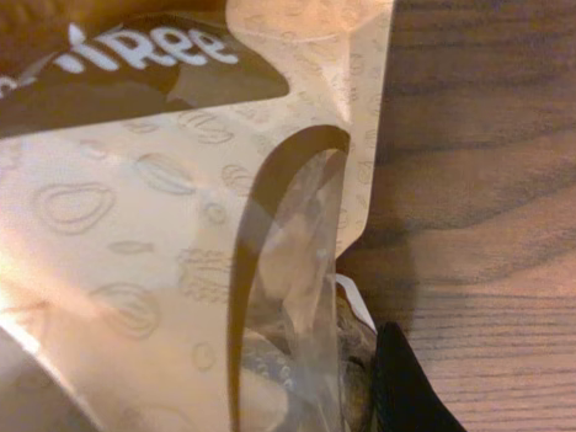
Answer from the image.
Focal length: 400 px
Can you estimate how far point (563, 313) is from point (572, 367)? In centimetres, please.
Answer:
2.2cm
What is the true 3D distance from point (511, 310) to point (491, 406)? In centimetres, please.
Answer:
3.8cm
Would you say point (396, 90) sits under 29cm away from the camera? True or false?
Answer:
True
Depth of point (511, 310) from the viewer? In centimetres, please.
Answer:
13.3cm
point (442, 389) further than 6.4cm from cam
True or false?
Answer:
True
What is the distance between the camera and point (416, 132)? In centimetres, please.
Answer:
12.1cm
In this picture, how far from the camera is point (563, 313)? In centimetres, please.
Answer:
13.2cm
